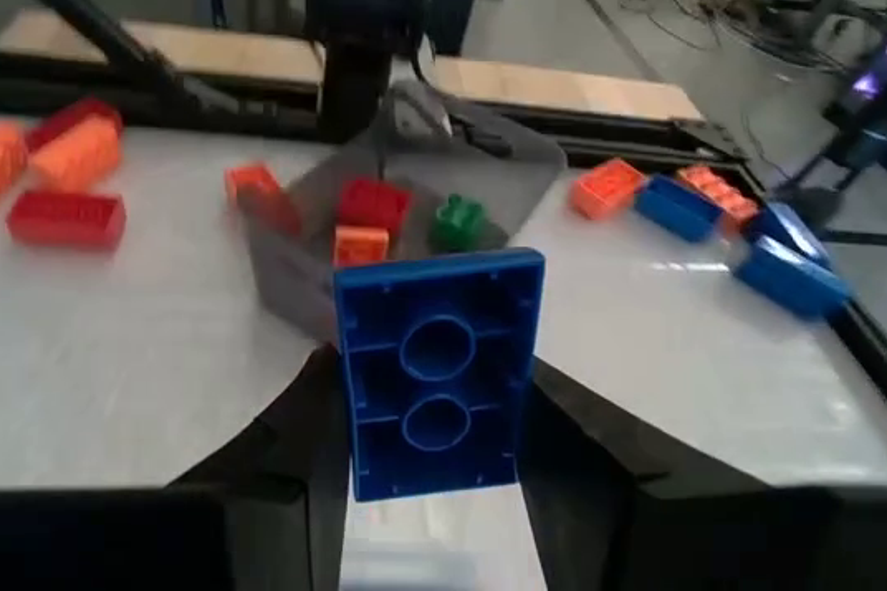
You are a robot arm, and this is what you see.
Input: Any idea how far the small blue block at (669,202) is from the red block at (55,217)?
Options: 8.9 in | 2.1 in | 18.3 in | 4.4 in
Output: 18.3 in
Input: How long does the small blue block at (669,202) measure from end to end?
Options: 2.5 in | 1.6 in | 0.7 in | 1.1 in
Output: 2.5 in
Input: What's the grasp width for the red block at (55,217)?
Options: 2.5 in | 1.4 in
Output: 1.4 in
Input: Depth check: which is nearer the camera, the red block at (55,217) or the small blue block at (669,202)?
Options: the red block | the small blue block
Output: the red block
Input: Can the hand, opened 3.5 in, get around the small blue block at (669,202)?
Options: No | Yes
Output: Yes
